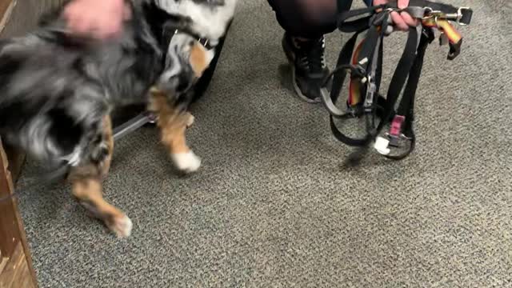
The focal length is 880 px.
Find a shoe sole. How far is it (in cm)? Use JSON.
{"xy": [294, 80], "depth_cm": 244.8}
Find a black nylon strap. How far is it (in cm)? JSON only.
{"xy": [412, 94], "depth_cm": 216.3}
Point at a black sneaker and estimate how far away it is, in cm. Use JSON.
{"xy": [306, 66], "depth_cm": 241.1}
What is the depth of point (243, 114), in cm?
237.2
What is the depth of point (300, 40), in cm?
238.2
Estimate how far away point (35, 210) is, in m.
2.129
